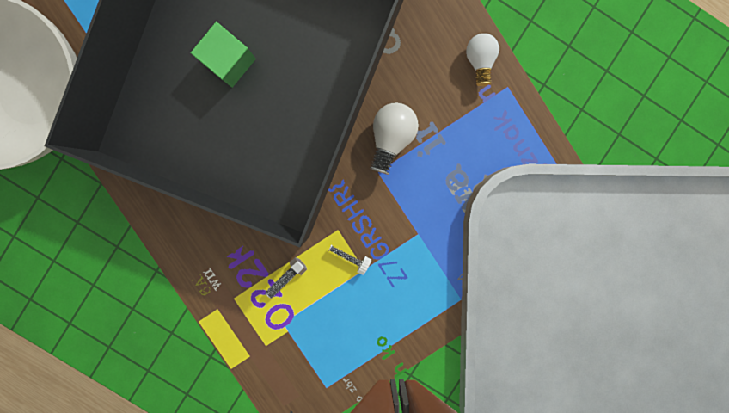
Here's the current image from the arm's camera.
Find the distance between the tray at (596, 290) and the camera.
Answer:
Close to 15.5 inches.
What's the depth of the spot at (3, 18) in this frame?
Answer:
The depth is 13.9 inches.
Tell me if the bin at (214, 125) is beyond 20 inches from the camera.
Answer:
no
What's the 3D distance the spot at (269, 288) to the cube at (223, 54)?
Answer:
Just about 7.3 inches.
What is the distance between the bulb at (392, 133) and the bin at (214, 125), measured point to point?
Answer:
Straight line: 5.8 inches.
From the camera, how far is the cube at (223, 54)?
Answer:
13.8 inches from the camera.
